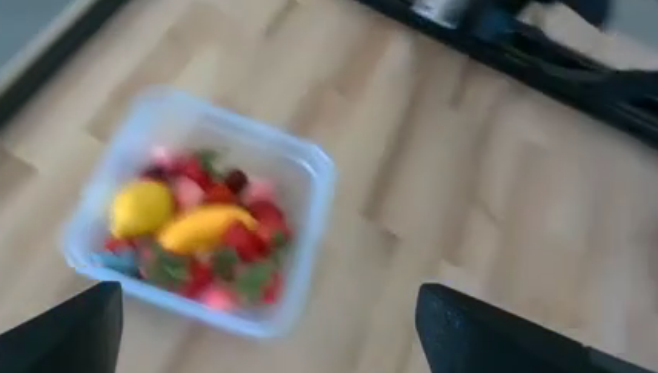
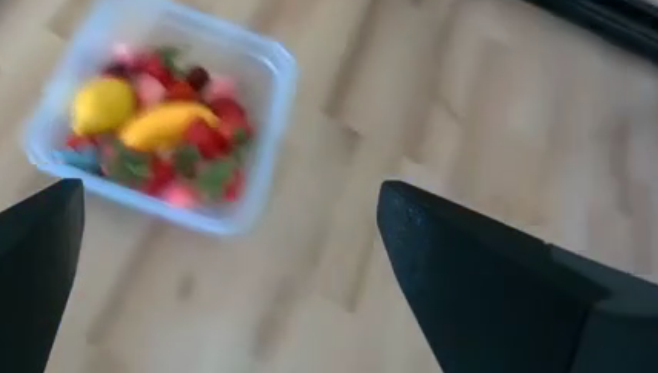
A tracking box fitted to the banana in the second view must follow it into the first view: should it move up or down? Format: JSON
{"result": "down"}

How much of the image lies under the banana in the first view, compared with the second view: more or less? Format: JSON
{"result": "less"}

